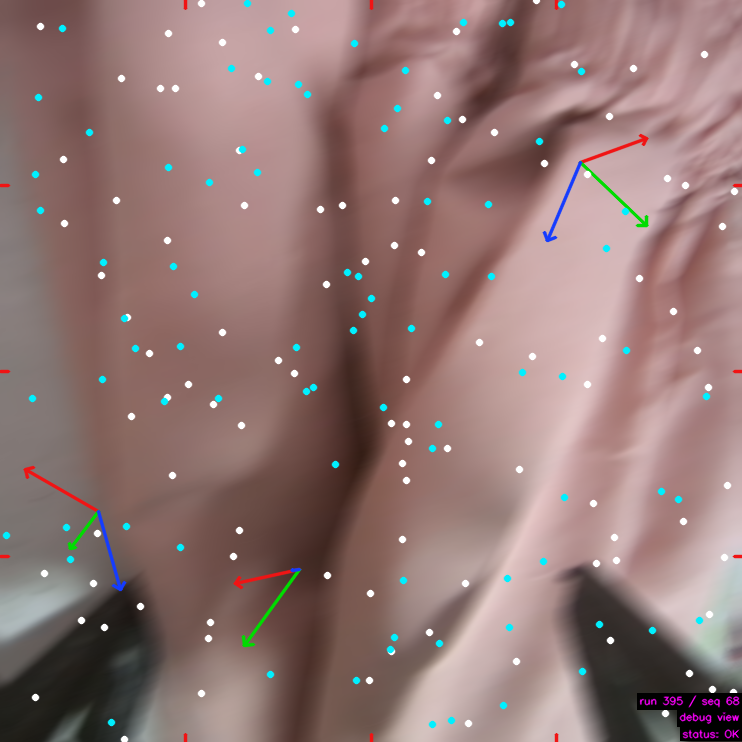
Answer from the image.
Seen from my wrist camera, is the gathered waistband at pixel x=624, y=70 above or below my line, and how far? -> up: 9.8 cm
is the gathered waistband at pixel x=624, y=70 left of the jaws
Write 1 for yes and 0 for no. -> 0
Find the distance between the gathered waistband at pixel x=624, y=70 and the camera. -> 8.1 cm
